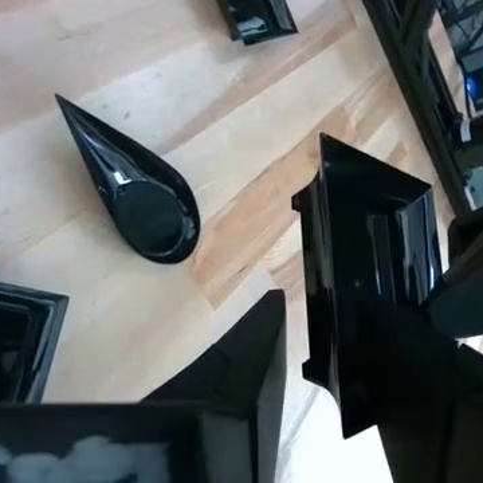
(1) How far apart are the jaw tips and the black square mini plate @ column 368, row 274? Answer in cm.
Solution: 1.4 cm
